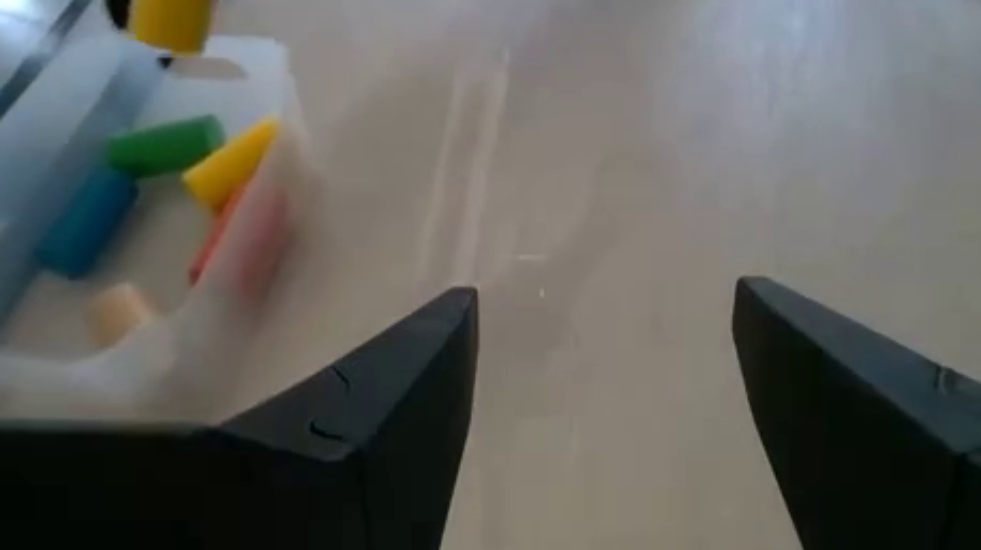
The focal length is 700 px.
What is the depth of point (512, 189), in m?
0.41
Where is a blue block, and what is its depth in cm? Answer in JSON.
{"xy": [73, 242], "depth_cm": 36.7}
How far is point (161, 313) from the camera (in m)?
0.37
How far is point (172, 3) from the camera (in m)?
0.27
